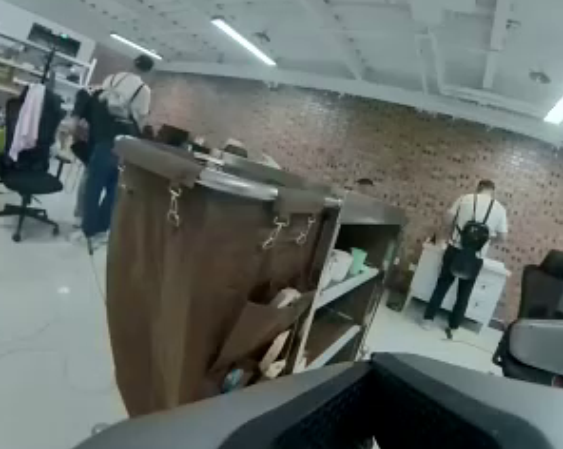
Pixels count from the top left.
From the lens, the point at (358, 31) is about 2.79 m away.
The depth of the point at (217, 115) is 4.85 m.
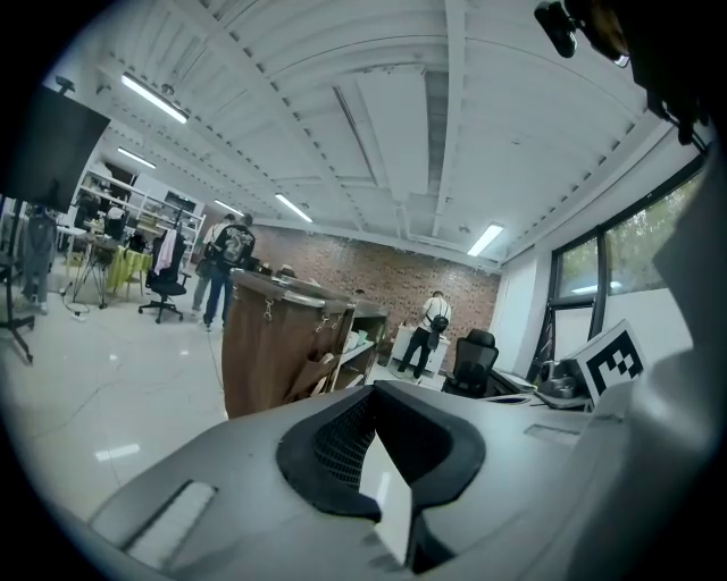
From the lens, the point at (297, 218) is about 4.48 m away.
The depth of the point at (261, 405) is 0.46 m.
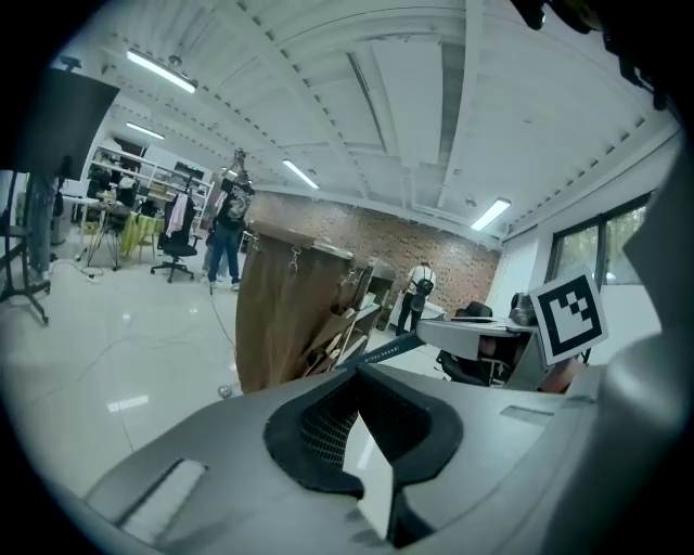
From the lens, the point at (436, 274) is about 3.32 m away.
The depth of the point at (381, 166) is 2.64 m.
